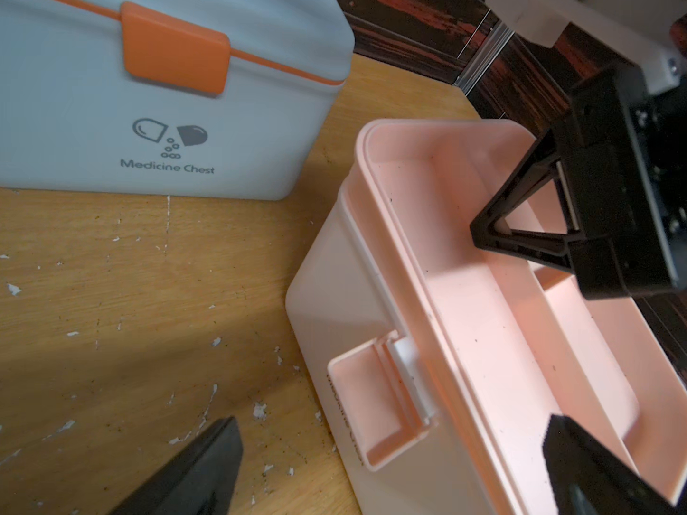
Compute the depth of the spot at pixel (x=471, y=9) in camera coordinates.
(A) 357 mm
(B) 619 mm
B
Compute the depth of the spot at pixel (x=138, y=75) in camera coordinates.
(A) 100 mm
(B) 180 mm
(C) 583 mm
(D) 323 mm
B
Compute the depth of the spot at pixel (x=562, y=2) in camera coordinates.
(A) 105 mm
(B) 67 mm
A
